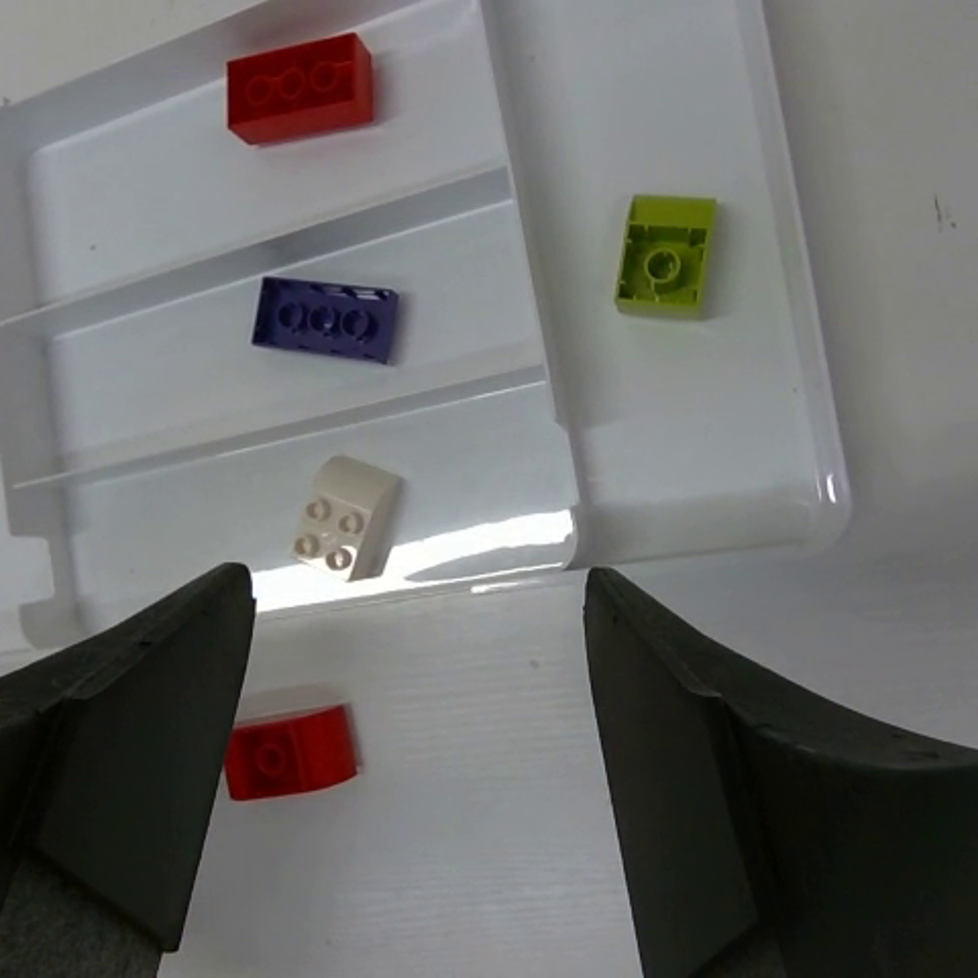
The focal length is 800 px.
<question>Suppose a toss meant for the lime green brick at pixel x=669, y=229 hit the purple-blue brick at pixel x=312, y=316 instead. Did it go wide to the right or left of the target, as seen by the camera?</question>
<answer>Left</answer>
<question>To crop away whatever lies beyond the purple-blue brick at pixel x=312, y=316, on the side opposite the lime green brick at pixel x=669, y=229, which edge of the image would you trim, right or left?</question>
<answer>Left</answer>
